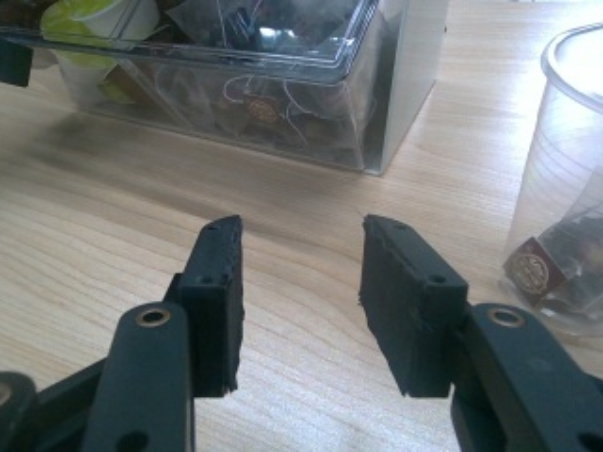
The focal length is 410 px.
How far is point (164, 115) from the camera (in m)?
0.274
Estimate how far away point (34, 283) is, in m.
0.207
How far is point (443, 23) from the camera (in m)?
0.268
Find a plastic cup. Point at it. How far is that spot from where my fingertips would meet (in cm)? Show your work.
Where the fingertips would meet: pixel (301, 249), depth ≈ 11.2 cm
Plastic cup: pixel (586, 249), depth ≈ 13.2 cm
Ahead = object depth - fingertip depth = 13.2 - 11.2 = 2.0 cm
Right of the fingertips ≈ 9.5 cm
Down from the fingertips ≈ 0.1 cm
Straight-line distance = sqrt(ahead^2 + right^2 + down^2) = sqrt(2.0^2 + 9.5^2 + 0.1^2) = 9.7 cm
